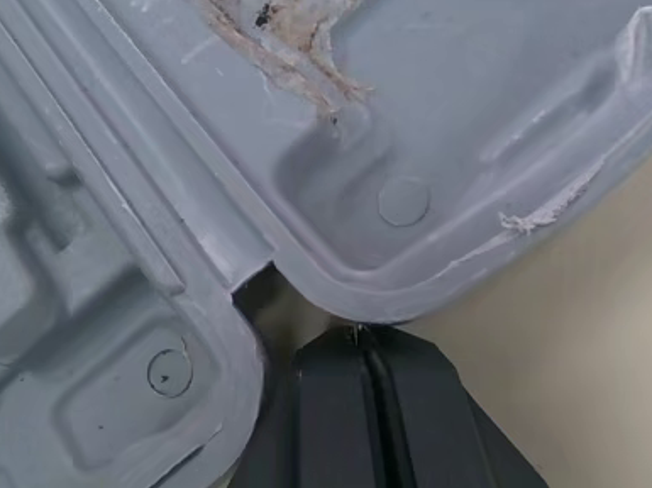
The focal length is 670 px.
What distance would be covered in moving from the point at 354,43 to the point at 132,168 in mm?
42

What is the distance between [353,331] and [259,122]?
0.109 ft

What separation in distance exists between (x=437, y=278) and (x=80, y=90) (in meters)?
0.063

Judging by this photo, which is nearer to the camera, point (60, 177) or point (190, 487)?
point (190, 487)

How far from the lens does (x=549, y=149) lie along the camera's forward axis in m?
0.092

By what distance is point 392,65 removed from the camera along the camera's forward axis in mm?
109

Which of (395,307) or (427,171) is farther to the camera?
(427,171)

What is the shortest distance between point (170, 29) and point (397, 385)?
0.222 feet

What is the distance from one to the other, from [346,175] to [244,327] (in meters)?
0.031

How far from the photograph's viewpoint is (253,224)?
0.089 m

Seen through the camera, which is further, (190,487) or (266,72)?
(266,72)

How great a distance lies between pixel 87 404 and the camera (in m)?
0.105

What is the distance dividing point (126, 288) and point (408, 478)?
0.201ft

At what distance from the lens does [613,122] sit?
8.8 cm

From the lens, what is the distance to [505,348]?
0.097 m

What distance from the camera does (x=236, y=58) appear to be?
10.2cm

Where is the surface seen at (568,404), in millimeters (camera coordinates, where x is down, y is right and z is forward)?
(23, 34, 95)

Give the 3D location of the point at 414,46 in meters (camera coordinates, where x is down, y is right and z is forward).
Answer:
(-0.031, 0.014, 0.109)

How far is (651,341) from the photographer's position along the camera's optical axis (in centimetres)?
9.6

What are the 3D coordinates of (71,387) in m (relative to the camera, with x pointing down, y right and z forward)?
(0.023, -0.042, 0.107)

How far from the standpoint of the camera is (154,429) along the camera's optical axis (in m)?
0.100
